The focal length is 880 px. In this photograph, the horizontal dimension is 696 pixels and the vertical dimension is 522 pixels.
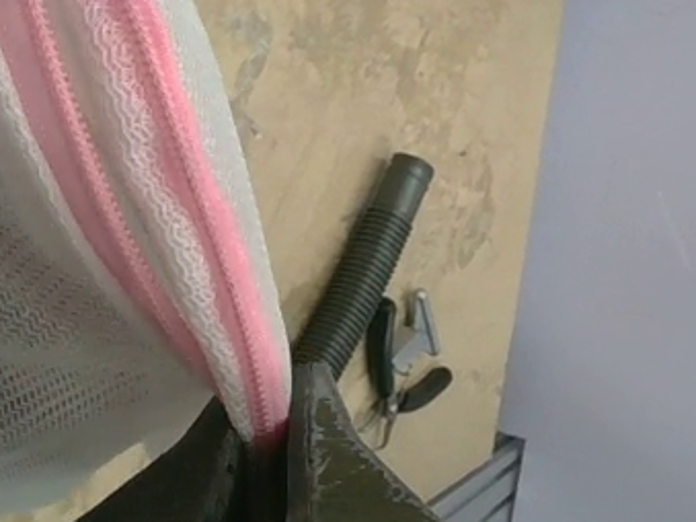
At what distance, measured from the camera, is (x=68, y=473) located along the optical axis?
14.7 cm

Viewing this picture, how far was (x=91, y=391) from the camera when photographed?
138 millimetres

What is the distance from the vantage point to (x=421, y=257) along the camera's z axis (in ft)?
1.70

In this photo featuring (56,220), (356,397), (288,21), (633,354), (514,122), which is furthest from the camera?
(633,354)

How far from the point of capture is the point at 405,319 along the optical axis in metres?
0.52

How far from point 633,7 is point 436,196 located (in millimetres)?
239

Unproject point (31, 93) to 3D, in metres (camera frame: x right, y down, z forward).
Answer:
(-0.039, -0.021, 0.108)

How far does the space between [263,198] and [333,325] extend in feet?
0.25

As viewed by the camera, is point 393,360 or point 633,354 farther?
point 633,354

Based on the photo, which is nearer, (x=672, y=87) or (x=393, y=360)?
(x=393, y=360)

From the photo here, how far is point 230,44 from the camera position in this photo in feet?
1.12

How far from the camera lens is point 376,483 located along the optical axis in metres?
0.10

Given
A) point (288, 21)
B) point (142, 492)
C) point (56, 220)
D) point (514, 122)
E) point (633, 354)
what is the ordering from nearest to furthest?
point (142, 492)
point (56, 220)
point (288, 21)
point (514, 122)
point (633, 354)

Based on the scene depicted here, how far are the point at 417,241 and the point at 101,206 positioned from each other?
404 millimetres

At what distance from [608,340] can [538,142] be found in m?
0.16

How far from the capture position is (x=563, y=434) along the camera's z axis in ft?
2.28

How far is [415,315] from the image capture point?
514mm

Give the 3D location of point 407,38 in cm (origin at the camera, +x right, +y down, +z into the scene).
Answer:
(3.1, -11.5, 45.4)

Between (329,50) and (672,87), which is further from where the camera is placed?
(672,87)

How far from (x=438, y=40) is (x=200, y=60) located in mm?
391

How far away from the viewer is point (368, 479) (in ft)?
0.32

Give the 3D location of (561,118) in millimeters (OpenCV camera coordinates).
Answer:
(161, -108, 666)
